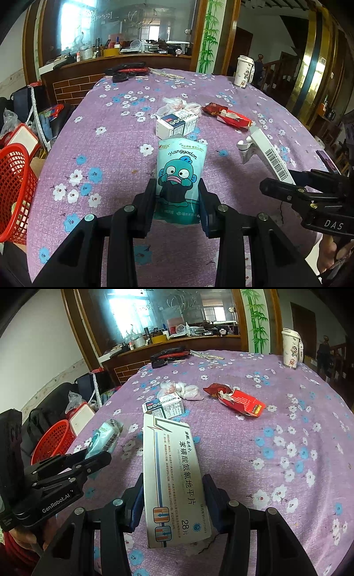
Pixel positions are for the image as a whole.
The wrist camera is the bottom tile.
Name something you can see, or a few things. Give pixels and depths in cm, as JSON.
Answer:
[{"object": "long white medicine box", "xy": [171, 477], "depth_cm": 10.4}]

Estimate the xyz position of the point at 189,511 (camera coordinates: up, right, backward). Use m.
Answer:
(-0.053, 0.011, -0.093)

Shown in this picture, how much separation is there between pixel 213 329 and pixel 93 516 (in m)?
0.95

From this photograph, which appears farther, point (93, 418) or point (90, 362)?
point (90, 362)

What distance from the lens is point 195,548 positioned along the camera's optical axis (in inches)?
4.42

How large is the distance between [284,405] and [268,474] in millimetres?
192

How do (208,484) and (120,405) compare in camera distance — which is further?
(120,405)

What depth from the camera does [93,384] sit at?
3.196 ft

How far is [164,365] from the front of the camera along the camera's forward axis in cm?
54.0

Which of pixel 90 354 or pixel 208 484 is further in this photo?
pixel 90 354

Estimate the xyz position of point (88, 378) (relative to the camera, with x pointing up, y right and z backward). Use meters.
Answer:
(0.555, -0.751, -0.924)

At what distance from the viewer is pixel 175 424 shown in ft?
0.45

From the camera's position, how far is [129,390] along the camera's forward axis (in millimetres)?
428

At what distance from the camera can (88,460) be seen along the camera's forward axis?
5.25 inches

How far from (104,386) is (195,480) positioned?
132.2cm

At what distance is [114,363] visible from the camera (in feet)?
3.28

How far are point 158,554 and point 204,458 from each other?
0.14m

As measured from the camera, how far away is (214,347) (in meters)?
0.68
